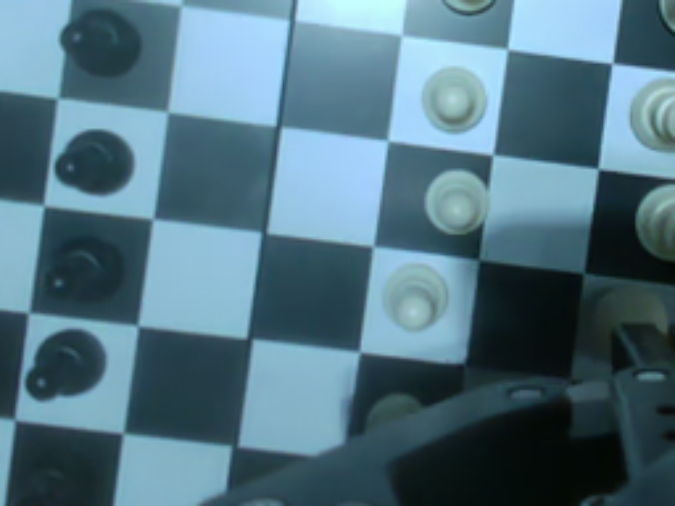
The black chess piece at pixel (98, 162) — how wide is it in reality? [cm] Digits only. 1.3
